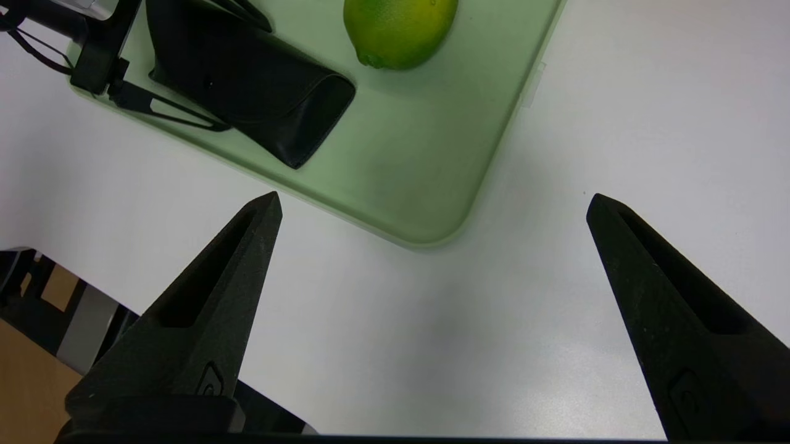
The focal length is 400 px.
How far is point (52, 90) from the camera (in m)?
0.36
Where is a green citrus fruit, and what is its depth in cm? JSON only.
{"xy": [396, 28], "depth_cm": 22.5}
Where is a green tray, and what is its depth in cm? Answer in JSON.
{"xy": [393, 173], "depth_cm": 27.2}
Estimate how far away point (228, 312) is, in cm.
8.2
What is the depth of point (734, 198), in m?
0.22
